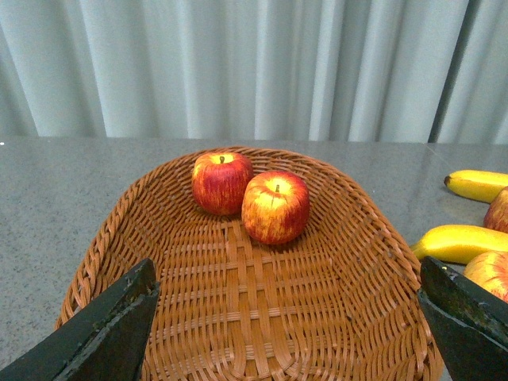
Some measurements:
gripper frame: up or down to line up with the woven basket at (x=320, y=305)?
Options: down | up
down
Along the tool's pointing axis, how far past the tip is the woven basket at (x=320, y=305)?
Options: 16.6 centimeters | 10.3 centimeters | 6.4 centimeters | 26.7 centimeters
10.3 centimeters
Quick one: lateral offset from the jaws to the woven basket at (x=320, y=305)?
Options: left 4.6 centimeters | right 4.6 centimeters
right 4.6 centimeters
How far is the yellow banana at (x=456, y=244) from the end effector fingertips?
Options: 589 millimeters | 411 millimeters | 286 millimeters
286 millimeters
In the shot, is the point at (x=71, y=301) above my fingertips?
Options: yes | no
no
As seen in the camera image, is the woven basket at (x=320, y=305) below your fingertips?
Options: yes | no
yes
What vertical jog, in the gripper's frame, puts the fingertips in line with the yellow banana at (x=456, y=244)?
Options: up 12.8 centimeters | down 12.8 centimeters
down 12.8 centimeters
